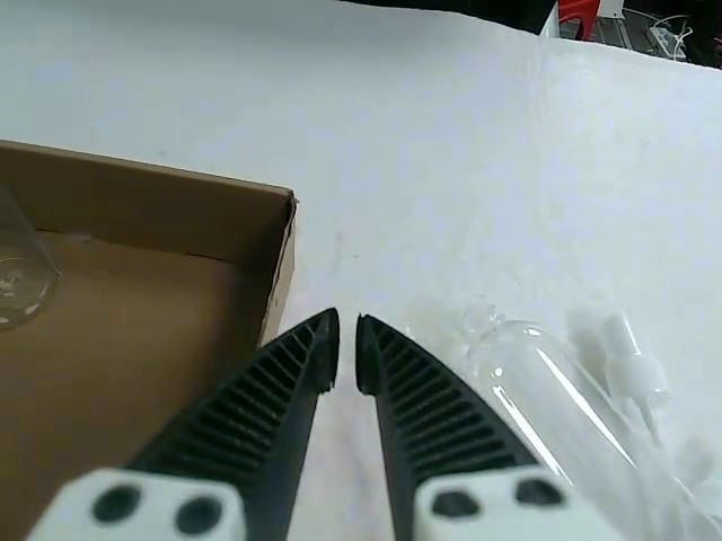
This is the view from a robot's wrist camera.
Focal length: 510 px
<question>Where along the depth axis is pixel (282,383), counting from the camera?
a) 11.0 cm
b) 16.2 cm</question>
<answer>a) 11.0 cm</answer>
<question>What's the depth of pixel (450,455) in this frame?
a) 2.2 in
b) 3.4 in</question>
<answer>b) 3.4 in</answer>
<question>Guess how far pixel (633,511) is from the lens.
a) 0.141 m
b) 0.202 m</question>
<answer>b) 0.202 m</answer>
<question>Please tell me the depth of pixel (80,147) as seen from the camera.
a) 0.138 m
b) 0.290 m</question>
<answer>b) 0.290 m</answer>
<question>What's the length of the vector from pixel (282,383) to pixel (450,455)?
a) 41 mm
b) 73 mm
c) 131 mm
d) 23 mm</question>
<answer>a) 41 mm</answer>
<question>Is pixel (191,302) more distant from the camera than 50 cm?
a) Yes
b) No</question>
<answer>b) No</answer>
